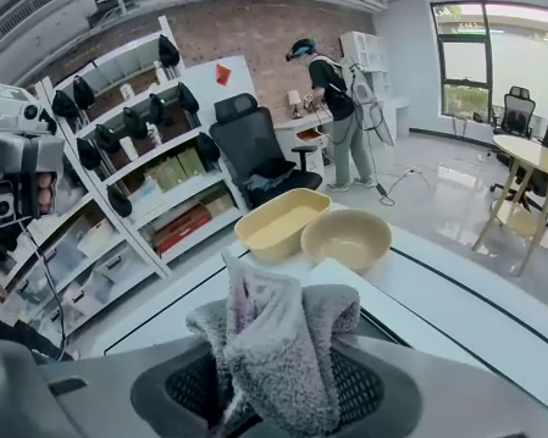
For the point at (x=195, y=76) and the point at (x=405, y=289), which is farther from the camera?
The point at (x=195, y=76).
Farther one, the point at (x=194, y=172) or the point at (x=127, y=139)?
The point at (x=194, y=172).
the camera and the point at (x=328, y=183) more than 6 m apart?
No.
quick q: the point at (x=216, y=240) under 3.7 m from the cam?
Yes.
What's the distance to the point at (x=365, y=227) from the camera position?
0.3 m.
Please estimate how far the point at (x=405, y=289) lies from the point at (x=365, y=227).
0.1 m.
